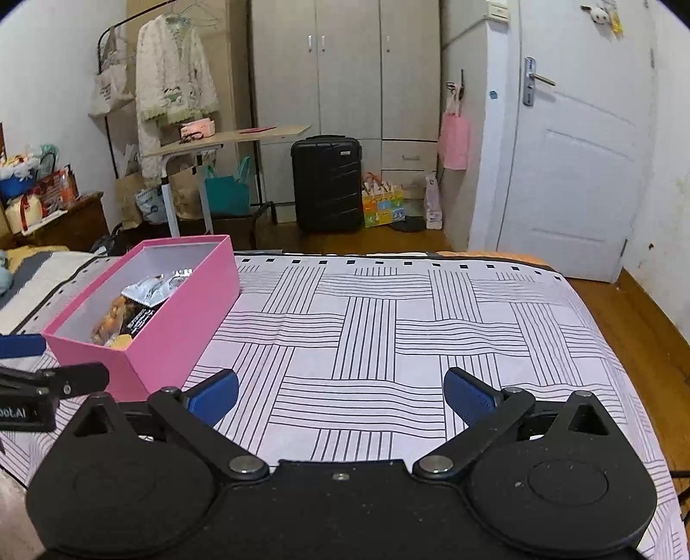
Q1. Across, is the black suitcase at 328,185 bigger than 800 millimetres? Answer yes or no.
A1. no

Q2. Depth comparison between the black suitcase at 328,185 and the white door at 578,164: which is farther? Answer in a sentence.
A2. Looking at the black suitcase at 328,185 and the white door at 578,164, the one further back is the black suitcase.

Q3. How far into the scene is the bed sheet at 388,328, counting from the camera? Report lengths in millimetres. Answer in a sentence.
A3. The camera sees the bed sheet at 388,328 at a depth of 457 millimetres.

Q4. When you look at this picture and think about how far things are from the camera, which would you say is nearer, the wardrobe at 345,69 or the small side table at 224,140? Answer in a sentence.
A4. Comparing the wardrobe at 345,69 with the small side table at 224,140, the nearer to the camera is the small side table.

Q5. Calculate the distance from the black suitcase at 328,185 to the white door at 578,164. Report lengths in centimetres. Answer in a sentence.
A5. The direct distance between the black suitcase at 328,185 and the white door at 578,164 works out to 126.2 centimetres.

